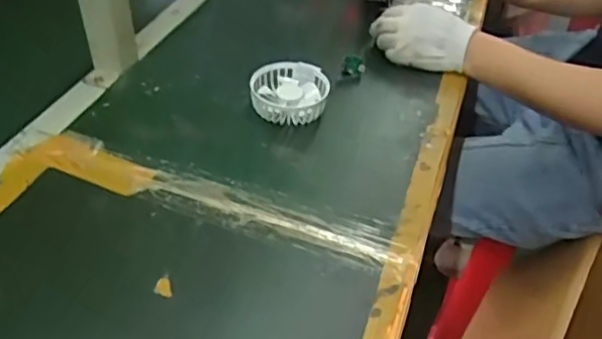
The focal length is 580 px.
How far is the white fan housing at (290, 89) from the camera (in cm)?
69.0
